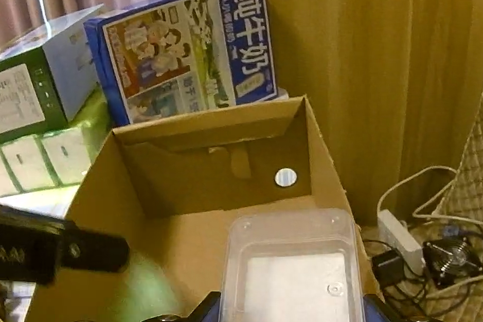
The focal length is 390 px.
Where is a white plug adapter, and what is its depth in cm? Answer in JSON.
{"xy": [395, 233], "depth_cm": 75.0}
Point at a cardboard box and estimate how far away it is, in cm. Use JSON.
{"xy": [186, 51], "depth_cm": 52.4}
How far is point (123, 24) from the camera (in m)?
0.437
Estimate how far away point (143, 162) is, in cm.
40.5
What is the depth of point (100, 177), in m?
0.338
